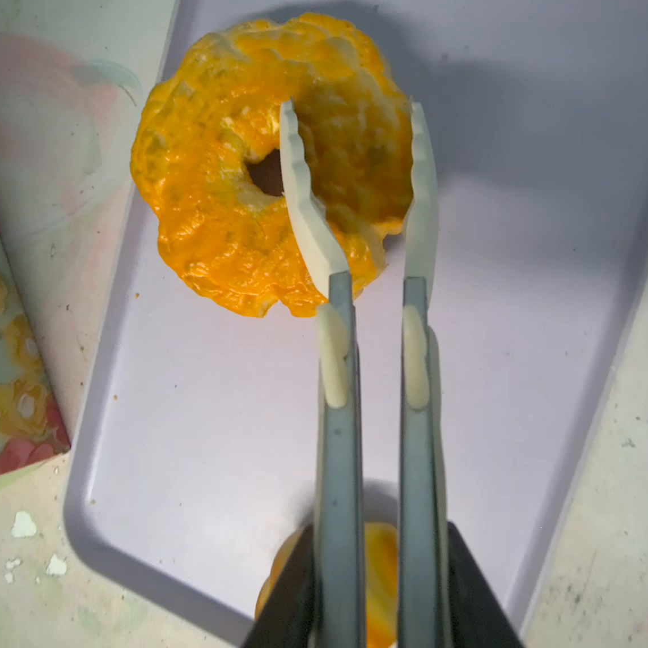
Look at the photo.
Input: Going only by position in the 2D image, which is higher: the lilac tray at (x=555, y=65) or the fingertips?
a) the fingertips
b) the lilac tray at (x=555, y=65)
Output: b
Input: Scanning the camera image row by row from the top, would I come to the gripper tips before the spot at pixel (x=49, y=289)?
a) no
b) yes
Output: a
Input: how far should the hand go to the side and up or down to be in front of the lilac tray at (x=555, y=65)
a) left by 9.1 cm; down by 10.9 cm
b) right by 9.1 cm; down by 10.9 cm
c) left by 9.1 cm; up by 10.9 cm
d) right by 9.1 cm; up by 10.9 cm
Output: d
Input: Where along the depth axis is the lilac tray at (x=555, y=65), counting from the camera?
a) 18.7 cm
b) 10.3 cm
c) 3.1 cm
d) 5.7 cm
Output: a
